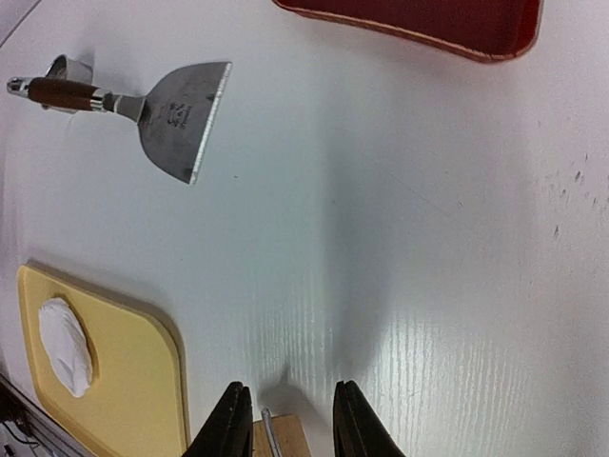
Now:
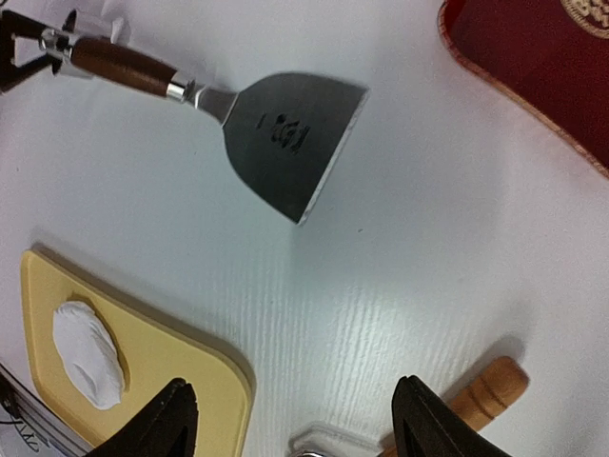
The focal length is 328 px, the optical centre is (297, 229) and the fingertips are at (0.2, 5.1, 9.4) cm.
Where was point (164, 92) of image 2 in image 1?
[89, 107]
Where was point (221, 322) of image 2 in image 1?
[153, 289]
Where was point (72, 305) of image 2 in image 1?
[52, 301]
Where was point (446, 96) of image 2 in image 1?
[293, 45]
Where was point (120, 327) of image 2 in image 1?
[86, 312]
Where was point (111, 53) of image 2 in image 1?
[54, 86]
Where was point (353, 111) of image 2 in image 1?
[219, 82]
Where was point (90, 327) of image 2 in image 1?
[64, 318]
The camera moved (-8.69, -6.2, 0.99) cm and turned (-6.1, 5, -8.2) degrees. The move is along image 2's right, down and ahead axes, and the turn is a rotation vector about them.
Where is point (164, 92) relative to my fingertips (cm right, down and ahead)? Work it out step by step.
Same point in image 1: (89, 107)
Lens distortion: too large to triangulate
Depth: about 18.0 cm
Right of the camera: about -8.3 cm
Down from the camera: about -8.4 cm
Offset = (right, down, depth) - fingertips = (-8.3, -8.4, 18.0) - (0.2, 5.1, 9.4) = (-8.5, -13.5, 8.6) cm
Between the fingers? no
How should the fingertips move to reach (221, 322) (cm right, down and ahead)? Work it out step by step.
Same point in image 1: (153, 289)
Lens distortion: too large to triangulate
Depth: about 21.9 cm
Right of the camera: about -5.3 cm
Down from the camera: about 6.5 cm
Offset = (right, down, depth) - fingertips = (-5.3, 6.5, 21.9) - (0.2, 5.1, 9.4) = (-5.5, 1.4, 12.5) cm
Between the fingers? no
